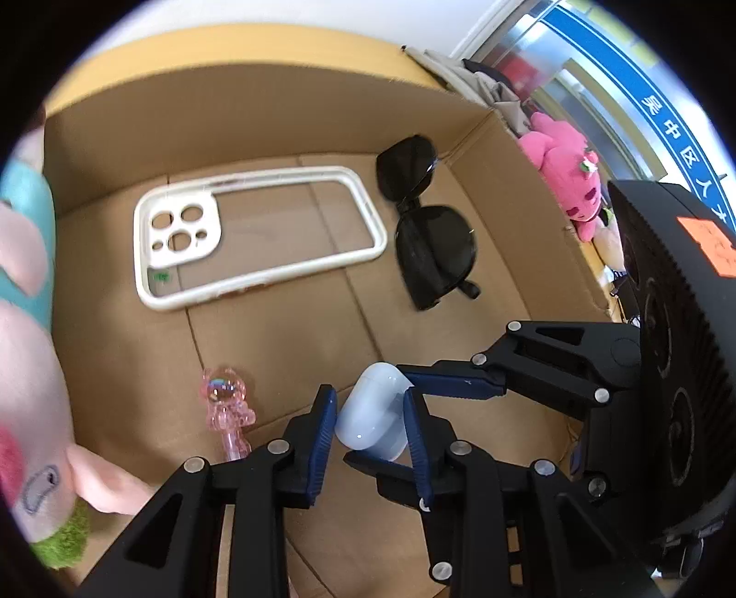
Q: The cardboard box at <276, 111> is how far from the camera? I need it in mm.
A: approx. 140 millimeters
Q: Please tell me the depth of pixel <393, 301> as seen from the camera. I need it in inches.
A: approx. 7.5 inches
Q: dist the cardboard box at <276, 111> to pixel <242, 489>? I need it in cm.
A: approx. 19.7 centimeters
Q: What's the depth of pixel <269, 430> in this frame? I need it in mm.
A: approx. 133 millimeters
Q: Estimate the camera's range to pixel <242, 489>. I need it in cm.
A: approx. 5.9 centimeters
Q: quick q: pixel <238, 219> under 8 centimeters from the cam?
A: no
